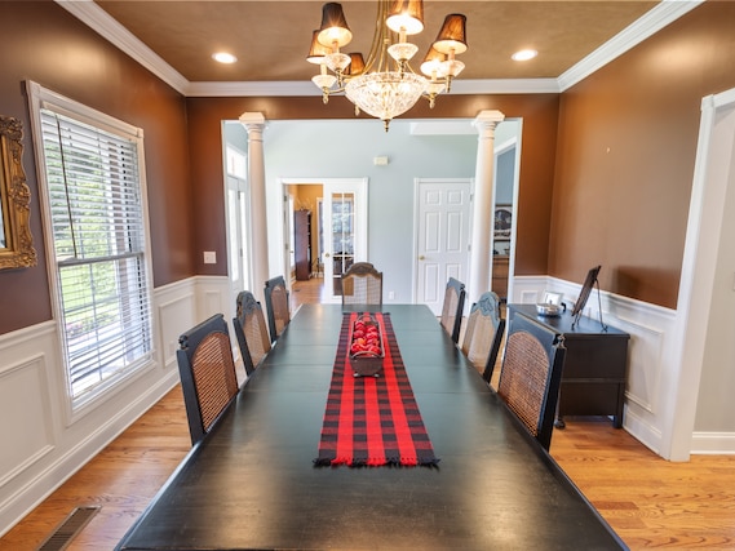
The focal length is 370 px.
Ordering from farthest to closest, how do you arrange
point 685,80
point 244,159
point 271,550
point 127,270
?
point 244,159 → point 127,270 → point 685,80 → point 271,550

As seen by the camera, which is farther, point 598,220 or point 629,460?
point 598,220

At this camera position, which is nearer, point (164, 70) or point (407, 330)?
point (407, 330)

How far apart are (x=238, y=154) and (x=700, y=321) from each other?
4773 mm

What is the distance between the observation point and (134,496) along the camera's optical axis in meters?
1.87

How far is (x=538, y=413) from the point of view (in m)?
1.35

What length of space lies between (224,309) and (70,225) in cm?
170

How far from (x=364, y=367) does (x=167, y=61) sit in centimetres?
285

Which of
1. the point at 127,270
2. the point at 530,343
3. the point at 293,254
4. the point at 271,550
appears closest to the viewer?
the point at 271,550

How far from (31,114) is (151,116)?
3.77 ft

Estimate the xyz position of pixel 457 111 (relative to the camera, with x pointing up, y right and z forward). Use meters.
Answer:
(1.50, 0.81, 3.40)

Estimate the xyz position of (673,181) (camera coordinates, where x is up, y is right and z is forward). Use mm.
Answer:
(544, 1756, 2207)

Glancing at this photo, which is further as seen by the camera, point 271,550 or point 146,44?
point 146,44

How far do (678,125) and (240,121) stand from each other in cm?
321

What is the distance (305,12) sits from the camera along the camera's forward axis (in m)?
2.16

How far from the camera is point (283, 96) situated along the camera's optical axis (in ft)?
11.0

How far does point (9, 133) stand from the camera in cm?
159

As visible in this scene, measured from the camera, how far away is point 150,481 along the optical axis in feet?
6.48

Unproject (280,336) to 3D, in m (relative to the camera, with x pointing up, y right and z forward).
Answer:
(-0.36, -0.53, 2.19)

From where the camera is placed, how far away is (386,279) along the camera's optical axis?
18.4 ft

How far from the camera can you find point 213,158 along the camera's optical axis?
340 centimetres

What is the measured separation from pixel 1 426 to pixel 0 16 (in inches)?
72.5

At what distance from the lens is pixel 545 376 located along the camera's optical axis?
4.38ft
